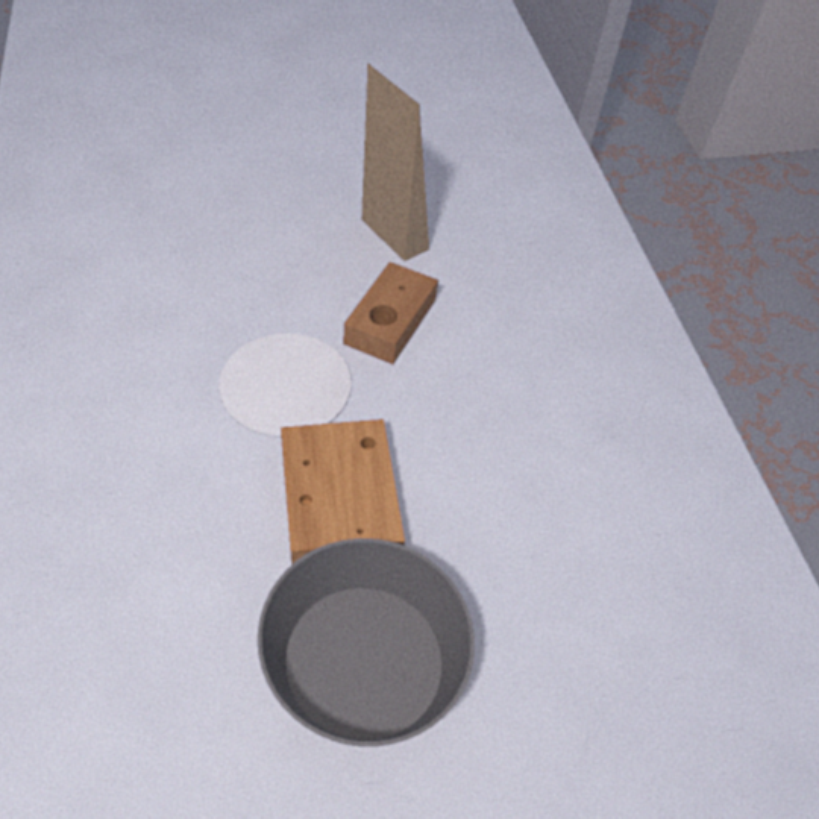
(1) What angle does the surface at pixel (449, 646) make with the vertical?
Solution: 19°
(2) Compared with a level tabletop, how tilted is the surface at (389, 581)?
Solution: 71°
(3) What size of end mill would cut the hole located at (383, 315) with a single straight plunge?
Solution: 2.3 centimeters
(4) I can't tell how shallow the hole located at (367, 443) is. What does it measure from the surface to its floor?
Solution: 1.3 centimeters
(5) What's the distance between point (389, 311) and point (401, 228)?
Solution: 9.0 centimeters
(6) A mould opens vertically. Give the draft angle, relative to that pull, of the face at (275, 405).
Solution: 90°
